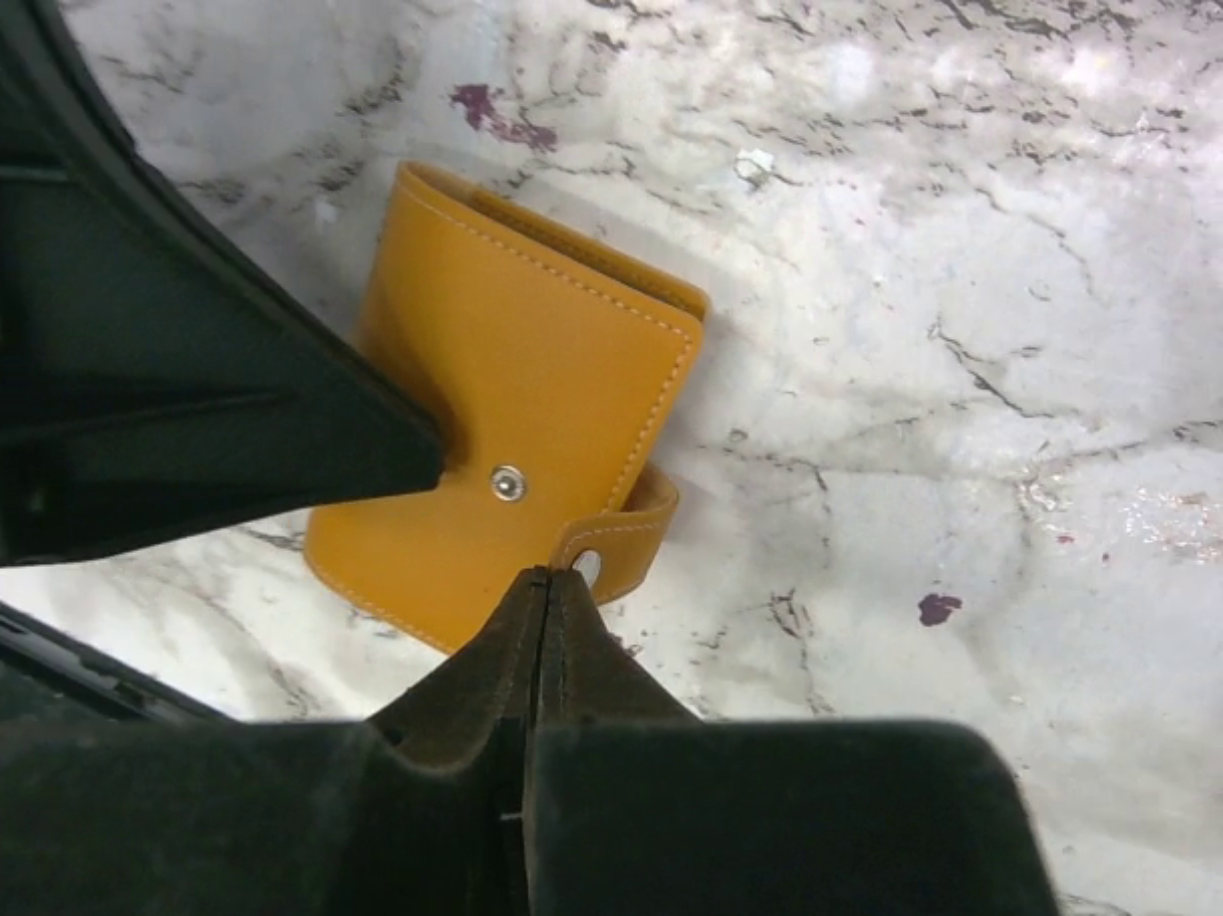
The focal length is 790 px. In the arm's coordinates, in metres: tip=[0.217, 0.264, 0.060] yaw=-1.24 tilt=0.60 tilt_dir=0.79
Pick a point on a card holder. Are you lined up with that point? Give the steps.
Card holder: pixel (547, 348)
Where the gripper would land, going straight down: (575, 563)
Gap right in the picture ≈ -0.009 m
Gap up in the picture ≈ 0.040 m
Picture right, in the arm's axes = (cos(yaw), sin(yaw)) = (cos(-1.24), sin(-1.24)) = (0.325, -0.946)
Picture up, in the arm's axes = (-sin(yaw), cos(yaw)) = (0.946, 0.325)
Move = gap right × picture right + gap up × picture up = -0.009 × (0.325, -0.946) + 0.040 × (0.946, 0.325) = (0.035, 0.022) m
New position = tip + move = (0.217, 0.264) + (0.035, 0.022) = (0.252, 0.286) m
Distance to move = √(0.035² + 0.022²) = 0.041 m
Lined up (within 0.02 m)? 0.041 ≥ 0.02, so no
